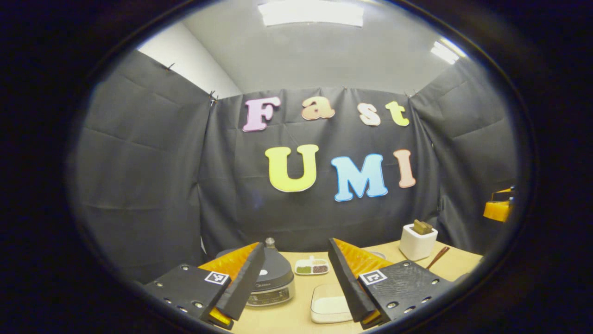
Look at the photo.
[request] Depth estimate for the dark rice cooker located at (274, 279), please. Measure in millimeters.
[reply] 247
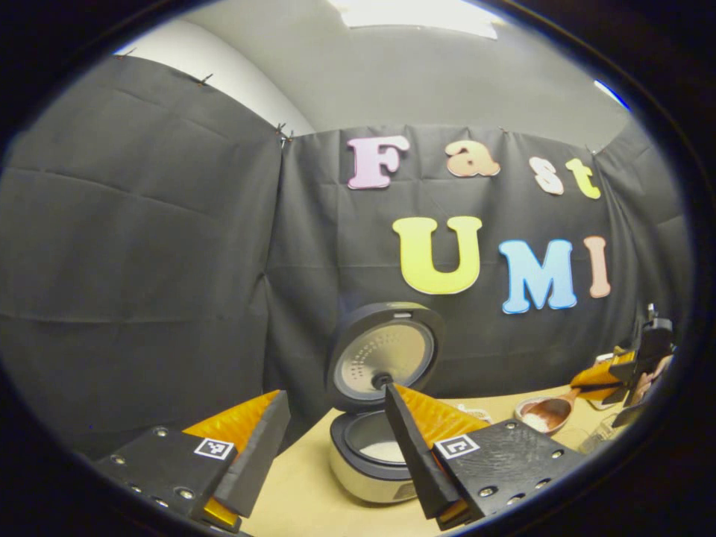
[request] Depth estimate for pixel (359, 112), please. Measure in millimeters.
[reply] 2220
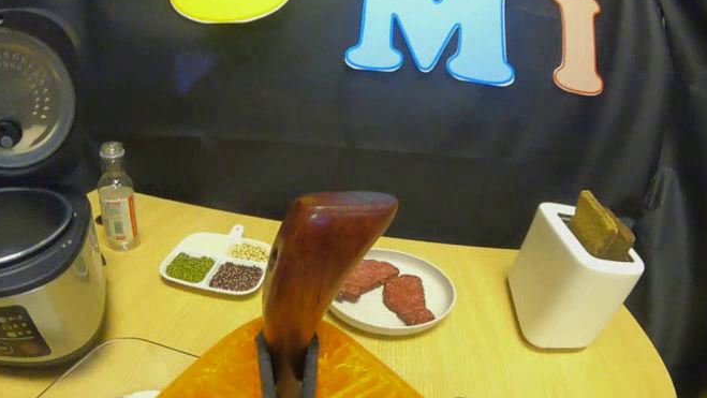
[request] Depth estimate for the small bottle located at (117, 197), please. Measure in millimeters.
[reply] 441
